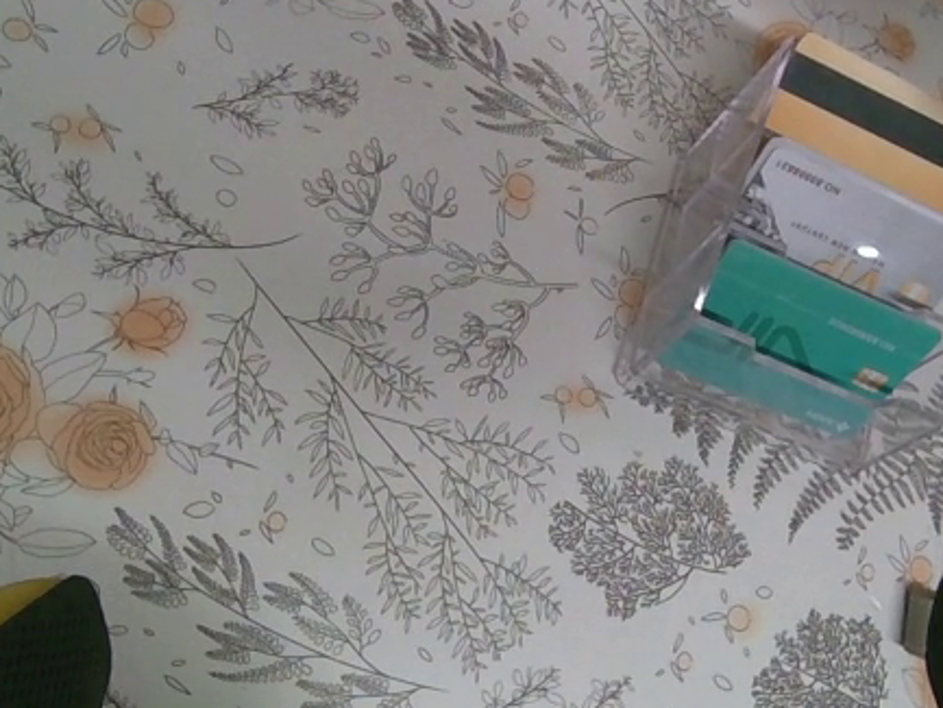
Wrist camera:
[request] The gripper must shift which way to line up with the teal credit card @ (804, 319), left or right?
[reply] right
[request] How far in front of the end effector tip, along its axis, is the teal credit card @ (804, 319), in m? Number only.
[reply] 0.188
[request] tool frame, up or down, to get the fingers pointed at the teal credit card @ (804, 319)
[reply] down
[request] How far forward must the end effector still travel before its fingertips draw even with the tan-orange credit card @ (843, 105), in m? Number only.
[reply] 0.216
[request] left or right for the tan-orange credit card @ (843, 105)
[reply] right
